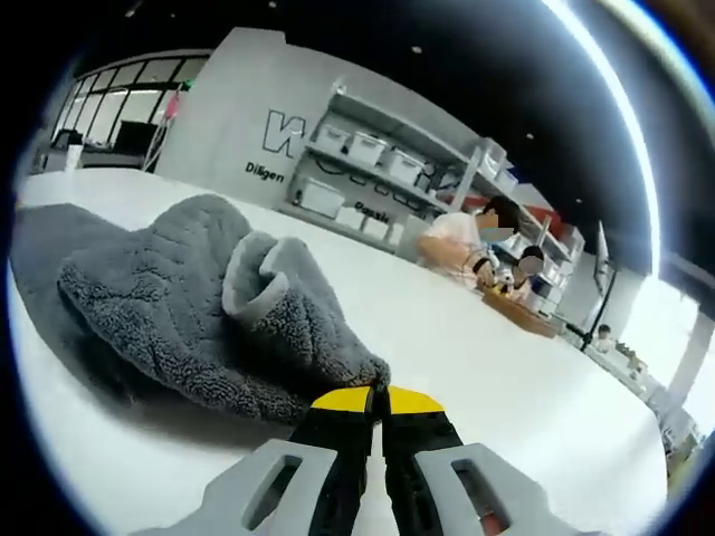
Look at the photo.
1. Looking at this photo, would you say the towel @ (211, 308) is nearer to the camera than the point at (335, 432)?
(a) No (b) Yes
a
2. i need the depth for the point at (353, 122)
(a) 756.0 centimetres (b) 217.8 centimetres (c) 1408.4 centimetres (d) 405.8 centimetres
b
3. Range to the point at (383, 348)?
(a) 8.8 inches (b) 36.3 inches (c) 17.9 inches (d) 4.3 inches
a
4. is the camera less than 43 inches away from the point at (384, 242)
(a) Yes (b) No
b
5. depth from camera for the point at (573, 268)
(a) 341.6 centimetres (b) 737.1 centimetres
a
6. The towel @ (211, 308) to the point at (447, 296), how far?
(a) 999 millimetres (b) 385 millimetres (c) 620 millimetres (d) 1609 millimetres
c
